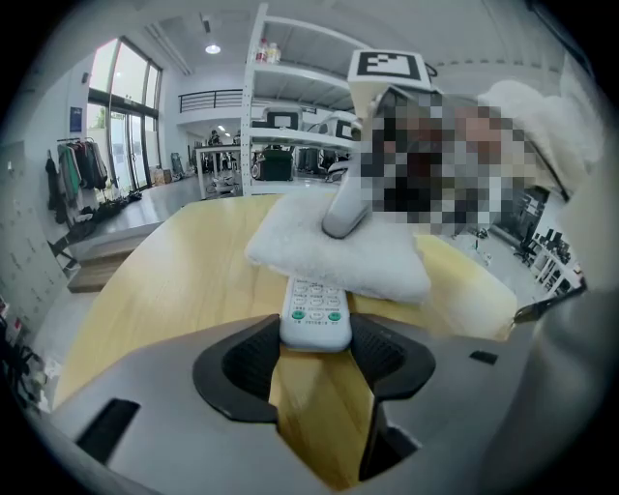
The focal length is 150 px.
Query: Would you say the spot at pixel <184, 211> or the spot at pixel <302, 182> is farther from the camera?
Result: the spot at pixel <302, 182>
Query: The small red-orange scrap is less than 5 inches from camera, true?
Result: This image doesn't seem to have a small red-orange scrap in it.
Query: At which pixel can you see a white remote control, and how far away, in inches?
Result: <316, 314>, 3.6 inches
